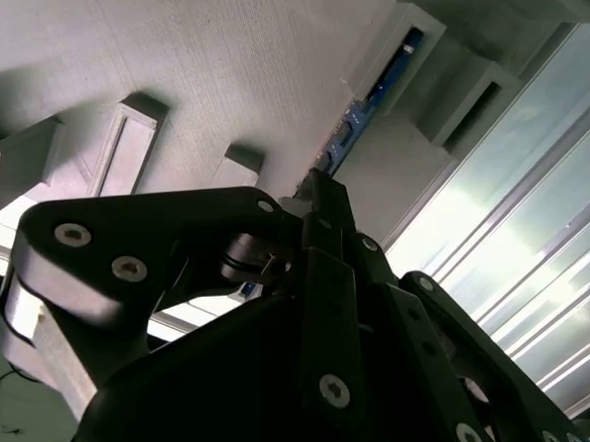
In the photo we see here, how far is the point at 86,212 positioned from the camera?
8.2cm

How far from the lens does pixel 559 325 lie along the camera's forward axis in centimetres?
23.9

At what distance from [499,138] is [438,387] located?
0.473 ft

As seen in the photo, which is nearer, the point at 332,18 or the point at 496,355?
the point at 496,355

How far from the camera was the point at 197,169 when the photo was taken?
0.610ft

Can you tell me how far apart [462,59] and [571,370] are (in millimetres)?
222

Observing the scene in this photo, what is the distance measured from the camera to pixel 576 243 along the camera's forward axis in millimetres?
210

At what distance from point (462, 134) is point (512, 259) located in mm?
99

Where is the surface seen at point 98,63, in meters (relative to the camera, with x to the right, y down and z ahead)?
(-0.081, -0.065, 0.163)

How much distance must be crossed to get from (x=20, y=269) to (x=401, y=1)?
5.95 inches

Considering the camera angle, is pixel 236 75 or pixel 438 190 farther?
pixel 438 190

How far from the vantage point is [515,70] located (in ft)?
0.542

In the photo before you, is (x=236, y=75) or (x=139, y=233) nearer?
(x=139, y=233)

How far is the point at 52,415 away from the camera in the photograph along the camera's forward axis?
145.6 centimetres

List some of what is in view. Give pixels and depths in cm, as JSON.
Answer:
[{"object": "blue-green strip", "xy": [374, 92], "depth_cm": 14.6}]

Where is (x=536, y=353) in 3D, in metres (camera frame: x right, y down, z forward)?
(0.153, 0.084, 0.251)

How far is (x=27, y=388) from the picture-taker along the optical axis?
4.540 ft

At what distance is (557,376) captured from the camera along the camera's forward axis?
0.860 feet
